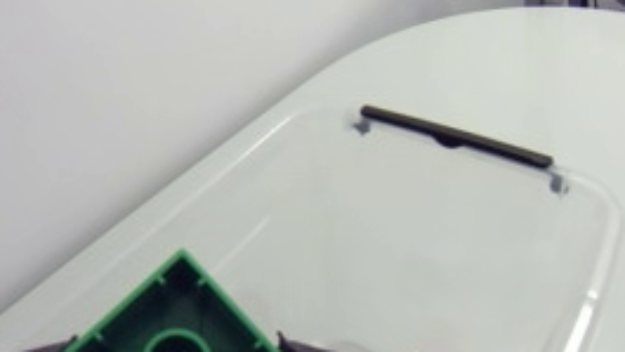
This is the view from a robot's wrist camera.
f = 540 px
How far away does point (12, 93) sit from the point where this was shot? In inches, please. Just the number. 16.3
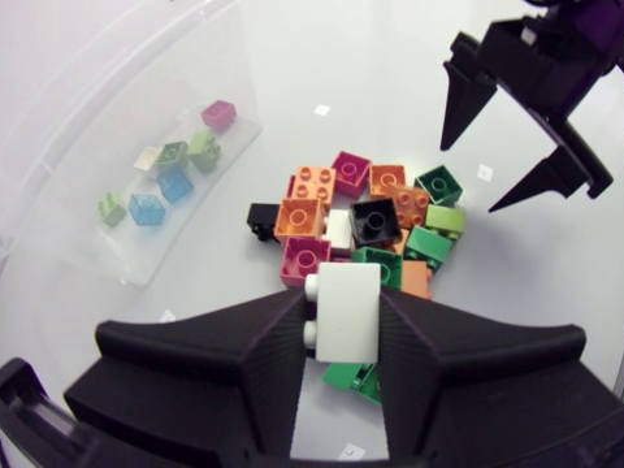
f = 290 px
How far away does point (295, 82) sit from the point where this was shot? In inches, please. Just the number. 14.0
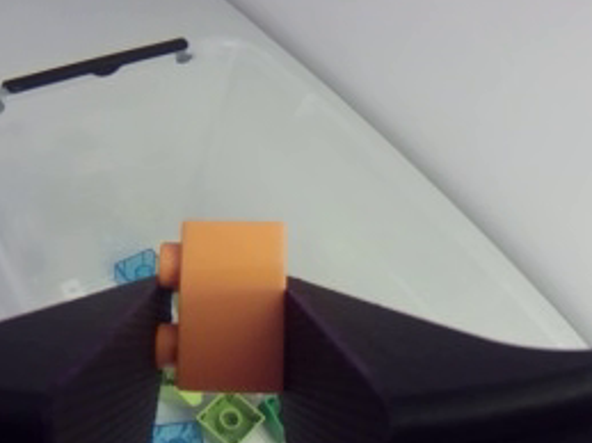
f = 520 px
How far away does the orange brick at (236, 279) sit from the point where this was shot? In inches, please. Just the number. 3.5
